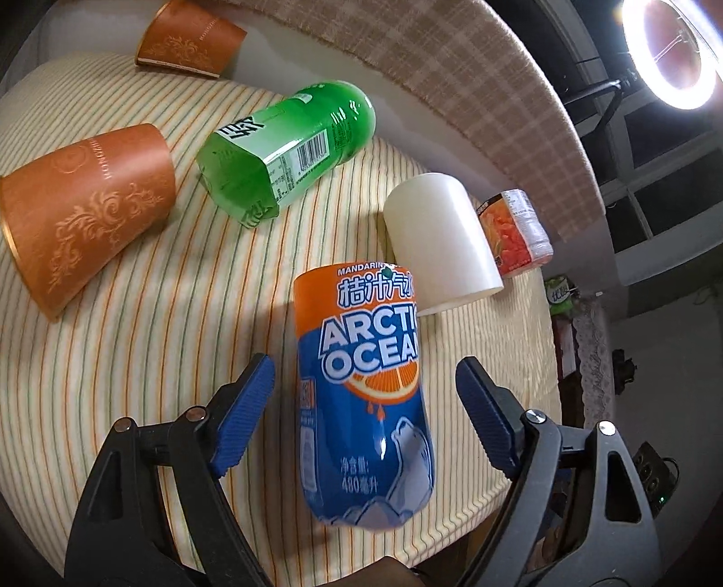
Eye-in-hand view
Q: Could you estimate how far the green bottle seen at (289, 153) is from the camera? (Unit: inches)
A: Maybe 4.8 inches.
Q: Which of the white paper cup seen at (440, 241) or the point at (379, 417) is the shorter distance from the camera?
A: Going with the point at (379, 417).
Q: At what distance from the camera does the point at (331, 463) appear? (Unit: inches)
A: Maybe 3.4 inches.
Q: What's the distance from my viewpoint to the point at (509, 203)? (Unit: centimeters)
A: It's roughly 29.5 centimeters from the lens.
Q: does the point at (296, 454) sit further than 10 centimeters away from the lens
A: yep
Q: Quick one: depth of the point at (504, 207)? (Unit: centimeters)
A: Depth: 29.8 centimeters.
